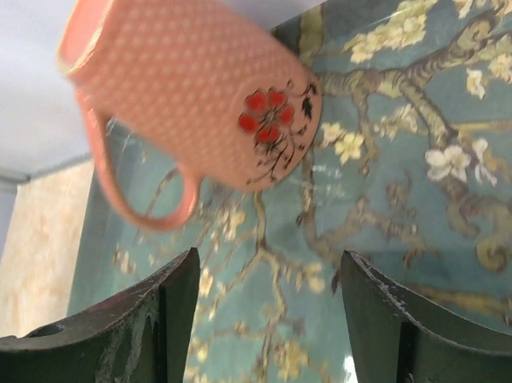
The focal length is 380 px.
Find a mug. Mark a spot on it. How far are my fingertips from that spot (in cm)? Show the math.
Where the fingertips would meet: at (270, 259), depth ≈ 14.9 cm
Mug: at (172, 66), depth ≈ 14.4 cm
Forward = object depth - fingertip depth = 14.4 - 14.9 = -0.5 cm
Right of the fingertips ≈ -3.7 cm
Down from the fingertips ≈ -7.4 cm
Straight-line distance = √(forward² + right² + down²) = √((-0.5)² + (-3.7)² + (-7.4)²) = 8.3 cm
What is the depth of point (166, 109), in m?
0.153
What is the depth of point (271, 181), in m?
0.199
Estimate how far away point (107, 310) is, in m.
0.087
